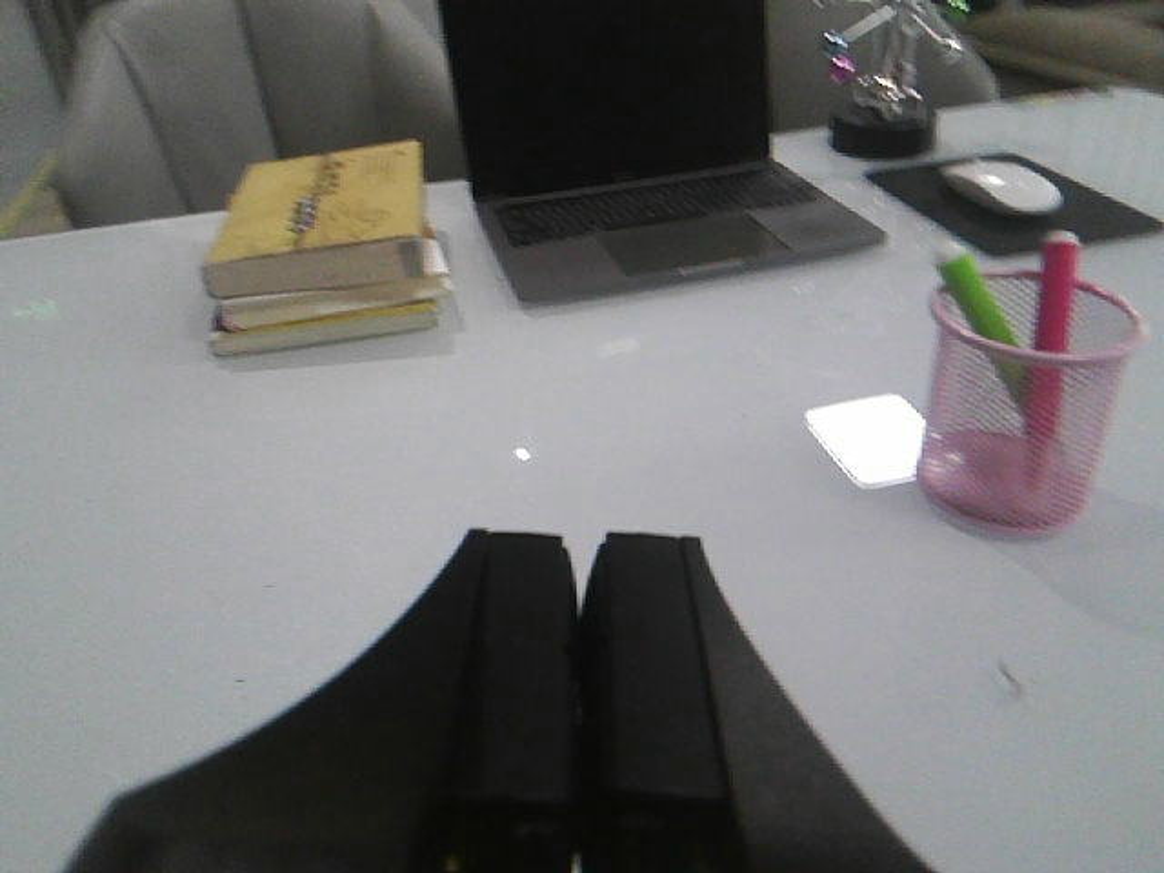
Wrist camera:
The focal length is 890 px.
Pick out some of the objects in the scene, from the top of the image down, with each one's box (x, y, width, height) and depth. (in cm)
- laptop: [440, 0, 444, 302], 85.0 cm
- gray chair: [55, 0, 409, 226], 106.0 cm
- gray chair: [768, 0, 230, 129], 112.7 cm
- book: [202, 140, 224, 158], 65.3 cm
- black mouse pad: [868, 153, 296, 103], 75.5 cm
- white computer mouse: [940, 160, 122, 56], 76.7 cm
- pink marker: [1026, 231, 54, 251], 42.8 cm
- green marker: [937, 240, 89, 166], 42.0 cm
- book: [216, 240, 235, 91], 62.0 cm
- pink mesh pen holder: [917, 273, 229, 264], 41.1 cm
- book: [207, 300, 231, 56], 63.8 cm
- white square paper: [806, 395, 120, 94], 50.8 cm

